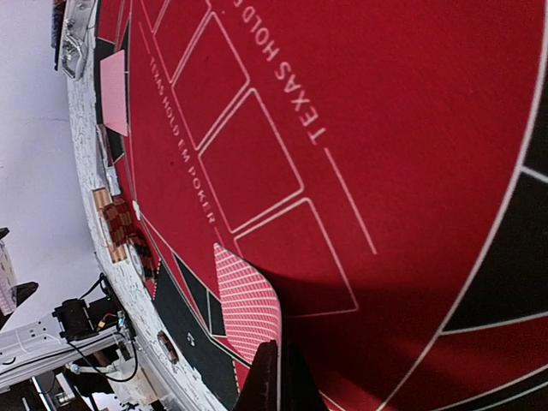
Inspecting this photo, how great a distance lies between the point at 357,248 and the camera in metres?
0.072

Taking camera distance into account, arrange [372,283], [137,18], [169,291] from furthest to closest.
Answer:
[169,291] → [137,18] → [372,283]

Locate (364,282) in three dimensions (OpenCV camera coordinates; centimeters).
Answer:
(2.3, 2.0, 7.2)

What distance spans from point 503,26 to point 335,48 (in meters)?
0.038

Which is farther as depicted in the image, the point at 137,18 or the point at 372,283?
the point at 137,18

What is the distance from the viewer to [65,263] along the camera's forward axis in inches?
25.91

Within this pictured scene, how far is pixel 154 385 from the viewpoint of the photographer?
647 millimetres

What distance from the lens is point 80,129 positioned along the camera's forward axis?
417 millimetres

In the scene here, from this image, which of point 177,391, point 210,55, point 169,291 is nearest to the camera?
point 210,55

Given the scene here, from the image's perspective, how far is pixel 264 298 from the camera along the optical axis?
0.104m

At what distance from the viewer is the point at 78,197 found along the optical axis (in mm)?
653

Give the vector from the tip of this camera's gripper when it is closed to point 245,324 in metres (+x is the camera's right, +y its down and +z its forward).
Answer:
(-0.015, 0.001, 0.028)

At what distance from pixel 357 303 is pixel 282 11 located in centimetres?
8.3

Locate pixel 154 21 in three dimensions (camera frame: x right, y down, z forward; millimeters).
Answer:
(-62, -94, 122)

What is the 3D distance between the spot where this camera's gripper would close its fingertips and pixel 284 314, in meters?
0.015

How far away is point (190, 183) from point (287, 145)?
6.5cm

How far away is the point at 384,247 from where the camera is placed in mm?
65

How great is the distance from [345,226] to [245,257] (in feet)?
0.166

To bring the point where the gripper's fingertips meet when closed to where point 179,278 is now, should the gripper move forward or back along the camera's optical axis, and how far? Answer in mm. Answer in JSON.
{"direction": "forward", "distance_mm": 85}

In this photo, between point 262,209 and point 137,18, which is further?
point 137,18

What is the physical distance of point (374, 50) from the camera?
0.054 meters

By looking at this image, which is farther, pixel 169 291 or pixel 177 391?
pixel 177 391

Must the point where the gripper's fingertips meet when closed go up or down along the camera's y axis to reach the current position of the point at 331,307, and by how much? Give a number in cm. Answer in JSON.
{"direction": "up", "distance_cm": 2.1}

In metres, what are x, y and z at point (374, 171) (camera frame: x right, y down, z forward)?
(0.022, -0.007, 0.063)

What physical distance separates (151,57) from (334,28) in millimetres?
115

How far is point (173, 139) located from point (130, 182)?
0.331 ft

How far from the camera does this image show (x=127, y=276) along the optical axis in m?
0.356
